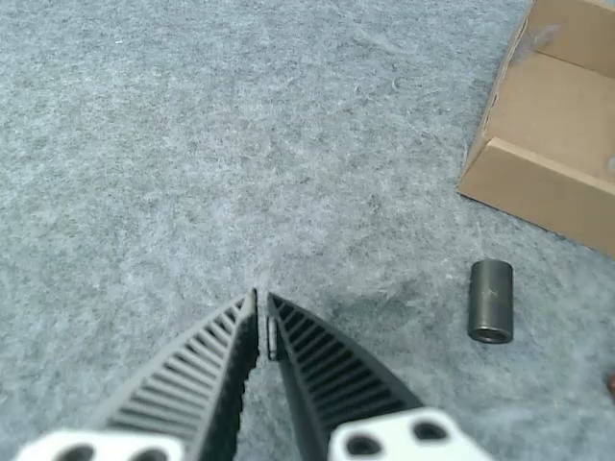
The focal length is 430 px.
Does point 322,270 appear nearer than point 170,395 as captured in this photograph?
No

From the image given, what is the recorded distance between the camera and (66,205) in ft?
0.73

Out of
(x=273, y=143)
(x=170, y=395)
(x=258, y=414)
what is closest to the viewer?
(x=170, y=395)

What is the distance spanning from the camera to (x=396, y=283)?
0.21m

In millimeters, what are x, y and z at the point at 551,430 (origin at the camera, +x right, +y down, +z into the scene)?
(102, 83, 181)

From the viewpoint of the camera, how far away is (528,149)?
0.27 metres

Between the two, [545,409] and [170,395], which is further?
[545,409]

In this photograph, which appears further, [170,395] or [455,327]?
[455,327]

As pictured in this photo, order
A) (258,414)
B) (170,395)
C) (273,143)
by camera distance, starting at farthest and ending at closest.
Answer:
(273,143), (258,414), (170,395)

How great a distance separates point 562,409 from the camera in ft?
0.61

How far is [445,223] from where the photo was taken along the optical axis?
0.23 metres

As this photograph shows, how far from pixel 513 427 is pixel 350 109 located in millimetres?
187

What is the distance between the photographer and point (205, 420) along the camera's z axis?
0.08 metres

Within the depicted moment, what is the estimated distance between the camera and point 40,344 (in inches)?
7.36

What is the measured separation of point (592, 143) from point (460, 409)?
0.19m

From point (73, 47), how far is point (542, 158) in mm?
289

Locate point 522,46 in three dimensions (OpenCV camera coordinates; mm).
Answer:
(153, -131, 307)

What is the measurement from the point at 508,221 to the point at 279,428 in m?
0.16

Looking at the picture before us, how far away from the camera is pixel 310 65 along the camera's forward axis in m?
0.28

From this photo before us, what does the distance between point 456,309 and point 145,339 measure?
143 mm

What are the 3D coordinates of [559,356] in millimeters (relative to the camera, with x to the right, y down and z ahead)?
(112, 55, 192)

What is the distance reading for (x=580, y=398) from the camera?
7.36 inches

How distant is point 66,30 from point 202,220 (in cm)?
18.6
